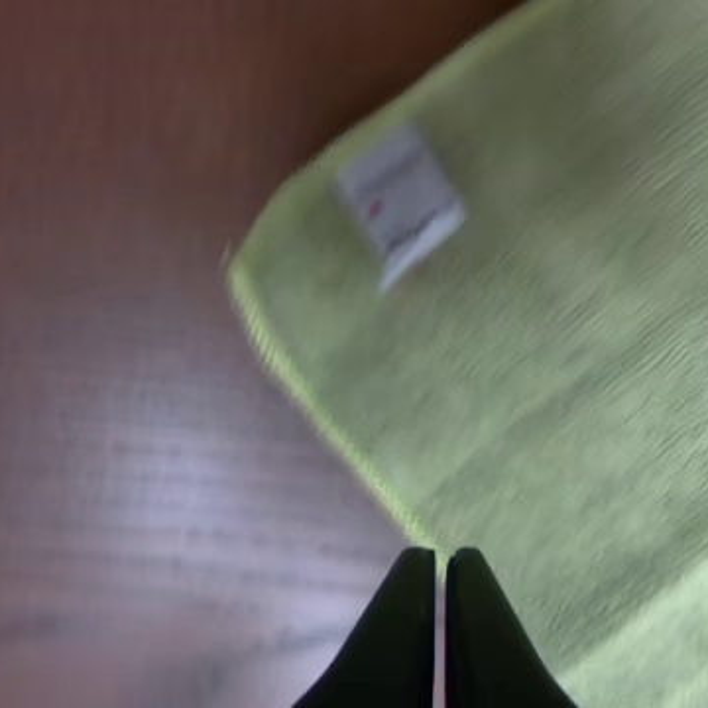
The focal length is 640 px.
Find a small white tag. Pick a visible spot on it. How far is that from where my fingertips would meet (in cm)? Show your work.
Where the fingertips would meet: at (430, 581), depth ≈ 9.5 cm
Small white tag: at (396, 187), depth ≈ 15.0 cm
Ahead = object depth − fingertip depth = 15.0 − 9.5 = 5.5 cm
Right of the fingertips ≈ -0.9 cm
Down from the fingertips ≈ -7.3 cm
Straight-line distance = √(ahead² + right² + down²) = √(5.5² + (-0.9)² + (-7.3)²) = 9.2 cm
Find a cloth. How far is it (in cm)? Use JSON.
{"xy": [697, 390], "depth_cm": 16.9}
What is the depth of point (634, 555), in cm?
17.6
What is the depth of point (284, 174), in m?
0.146
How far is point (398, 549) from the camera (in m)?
0.167
